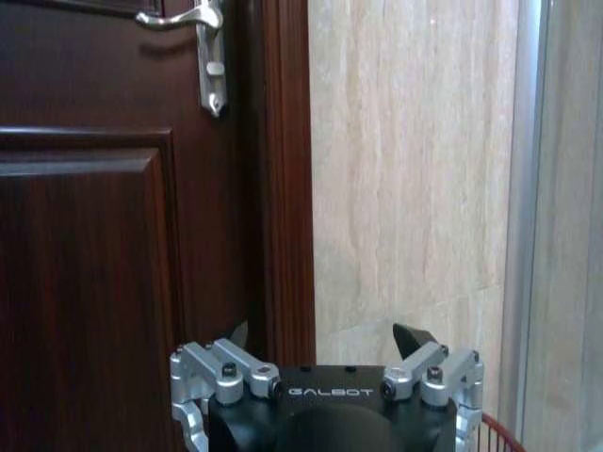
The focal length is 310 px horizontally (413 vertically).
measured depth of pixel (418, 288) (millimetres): 595
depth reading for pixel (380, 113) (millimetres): 525
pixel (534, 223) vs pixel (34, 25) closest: pixel (34, 25)
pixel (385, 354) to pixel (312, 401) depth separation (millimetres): 461
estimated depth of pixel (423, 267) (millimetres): 595
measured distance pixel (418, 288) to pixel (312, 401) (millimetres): 522
